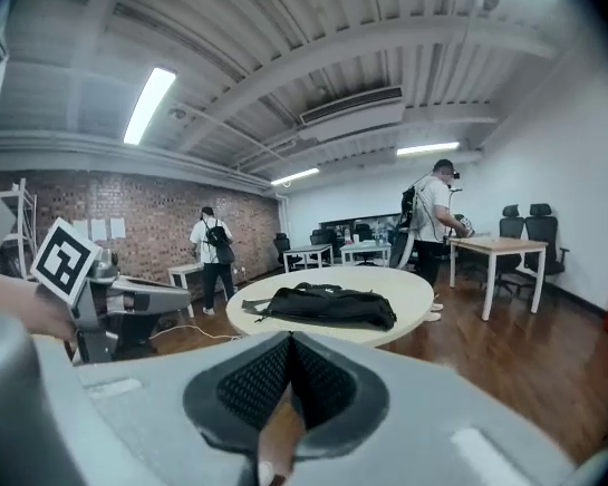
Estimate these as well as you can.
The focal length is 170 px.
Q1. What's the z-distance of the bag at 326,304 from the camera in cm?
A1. 49

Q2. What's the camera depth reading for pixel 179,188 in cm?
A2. 260

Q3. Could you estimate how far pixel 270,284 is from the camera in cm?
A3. 101

